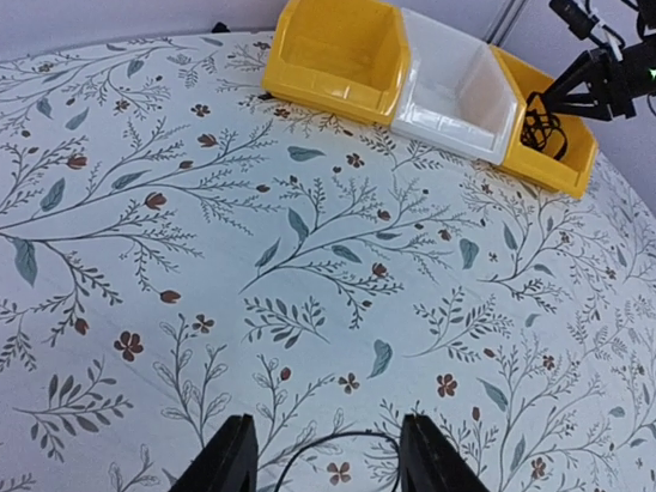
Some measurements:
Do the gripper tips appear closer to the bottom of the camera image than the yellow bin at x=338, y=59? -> yes
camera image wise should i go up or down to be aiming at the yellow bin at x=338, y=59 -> up
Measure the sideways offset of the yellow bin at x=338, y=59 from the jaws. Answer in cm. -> 1.0 right
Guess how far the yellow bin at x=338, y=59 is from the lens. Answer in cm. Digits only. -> 45.1
